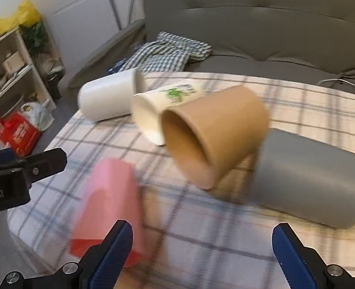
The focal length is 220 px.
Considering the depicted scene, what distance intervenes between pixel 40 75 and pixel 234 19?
1663mm

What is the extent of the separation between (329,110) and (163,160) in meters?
0.247

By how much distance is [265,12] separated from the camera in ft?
2.283

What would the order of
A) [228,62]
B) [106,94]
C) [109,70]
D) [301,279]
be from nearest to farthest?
[301,279] < [106,94] < [228,62] < [109,70]

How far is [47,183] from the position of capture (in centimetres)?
28.7

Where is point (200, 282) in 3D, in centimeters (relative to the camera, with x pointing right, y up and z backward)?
(1.7, -11.4, -15.8)

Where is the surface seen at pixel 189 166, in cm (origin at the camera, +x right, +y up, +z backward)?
(1.4, -2.4, -24.5)

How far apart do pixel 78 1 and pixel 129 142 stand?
4.782 ft

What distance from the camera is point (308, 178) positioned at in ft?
0.463

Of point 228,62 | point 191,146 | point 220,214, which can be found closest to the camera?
point 220,214

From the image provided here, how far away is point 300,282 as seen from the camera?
65 mm

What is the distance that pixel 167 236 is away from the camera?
0.195m

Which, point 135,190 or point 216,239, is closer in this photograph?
point 216,239

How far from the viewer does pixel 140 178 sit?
0.254m

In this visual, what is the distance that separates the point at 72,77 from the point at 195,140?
2.407ft

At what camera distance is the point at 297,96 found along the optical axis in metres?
0.301

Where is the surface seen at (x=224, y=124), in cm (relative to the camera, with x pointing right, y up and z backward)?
(3.9, 1.7, -18.2)

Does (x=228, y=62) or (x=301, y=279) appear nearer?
(x=301, y=279)

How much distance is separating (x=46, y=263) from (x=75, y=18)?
1634 millimetres

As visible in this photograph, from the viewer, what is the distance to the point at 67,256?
0.650ft

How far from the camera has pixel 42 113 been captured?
4.654 ft

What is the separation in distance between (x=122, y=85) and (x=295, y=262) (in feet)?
0.972
